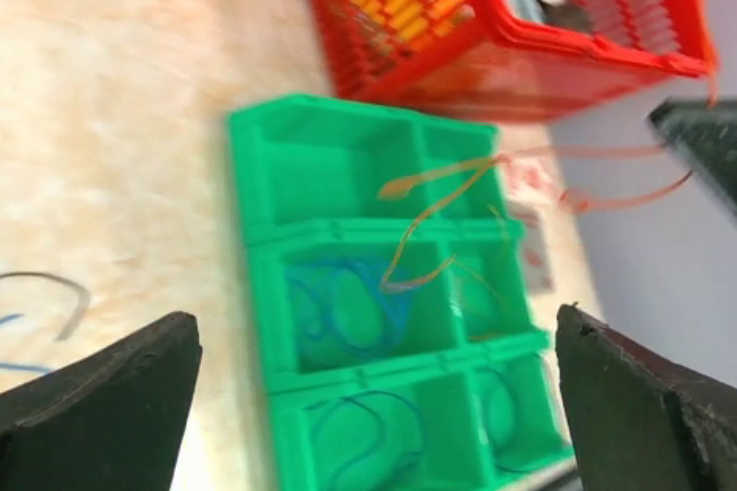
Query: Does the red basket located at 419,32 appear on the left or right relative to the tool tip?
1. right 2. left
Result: 1
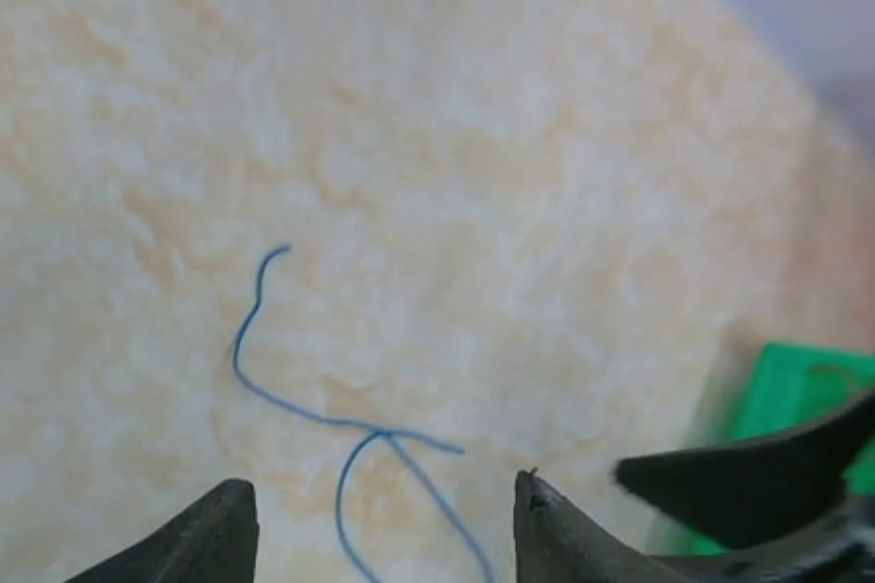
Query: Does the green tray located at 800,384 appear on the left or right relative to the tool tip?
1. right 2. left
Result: 1
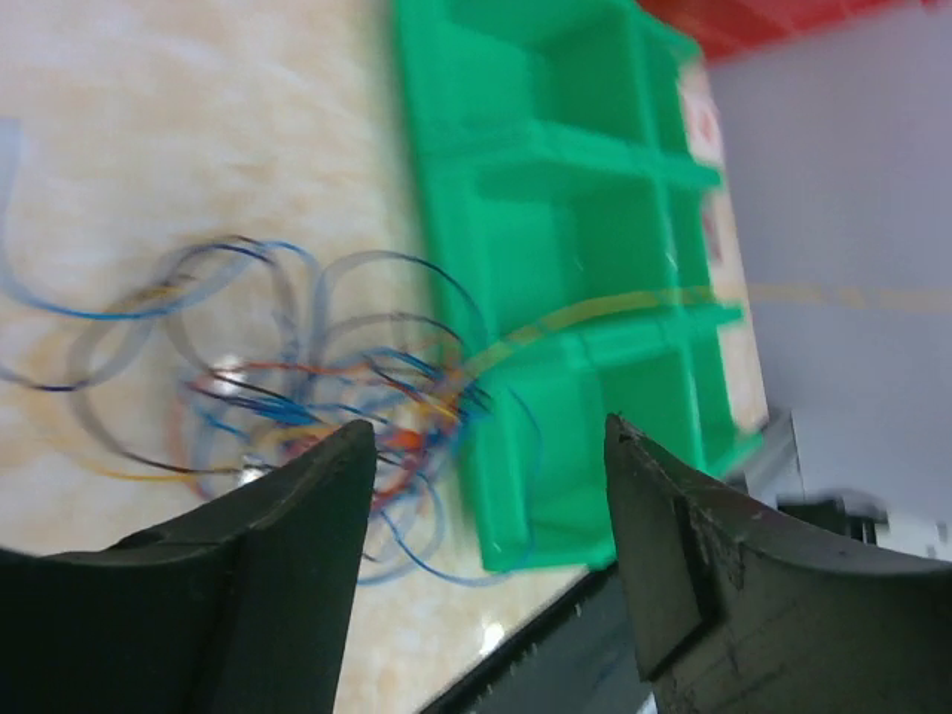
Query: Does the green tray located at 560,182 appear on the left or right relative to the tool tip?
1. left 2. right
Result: 2
